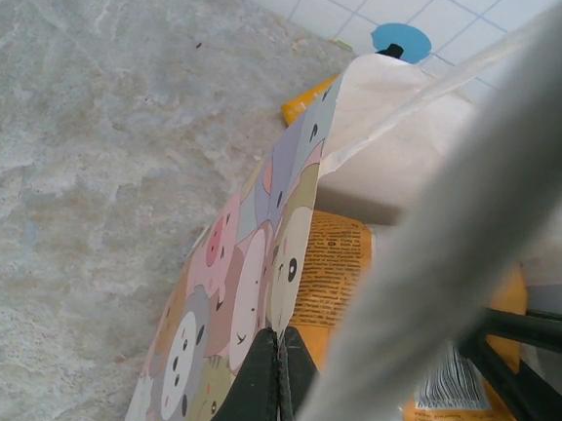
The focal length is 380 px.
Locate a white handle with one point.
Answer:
(449, 234)

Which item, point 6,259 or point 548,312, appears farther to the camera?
point 6,259

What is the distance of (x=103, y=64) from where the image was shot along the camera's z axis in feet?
1.20

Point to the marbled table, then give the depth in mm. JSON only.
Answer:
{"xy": [79, 175], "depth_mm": 325}

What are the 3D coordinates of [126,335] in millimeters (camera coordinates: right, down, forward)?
(-125, 101, 303)

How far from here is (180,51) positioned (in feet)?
1.34

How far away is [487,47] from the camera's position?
1.720ft

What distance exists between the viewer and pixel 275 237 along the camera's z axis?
0.14 metres

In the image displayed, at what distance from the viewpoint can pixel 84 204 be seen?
32.0 centimetres

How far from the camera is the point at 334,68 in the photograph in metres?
0.50

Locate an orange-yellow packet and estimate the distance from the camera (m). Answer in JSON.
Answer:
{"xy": [337, 264], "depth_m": 0.151}

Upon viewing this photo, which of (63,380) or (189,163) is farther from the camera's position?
(189,163)

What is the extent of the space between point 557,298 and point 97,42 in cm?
41.9

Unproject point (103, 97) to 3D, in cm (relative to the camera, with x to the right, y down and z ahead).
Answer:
(-16.7, -10.6, 35.7)

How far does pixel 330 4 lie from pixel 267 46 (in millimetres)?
107

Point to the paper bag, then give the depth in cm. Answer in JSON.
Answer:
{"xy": [224, 302], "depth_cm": 16.3}

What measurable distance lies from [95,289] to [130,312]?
0.03m

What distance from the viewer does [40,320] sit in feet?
0.92

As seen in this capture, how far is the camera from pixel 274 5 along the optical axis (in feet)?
1.66

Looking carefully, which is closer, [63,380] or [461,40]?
[63,380]

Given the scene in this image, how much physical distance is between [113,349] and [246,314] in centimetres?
21.2
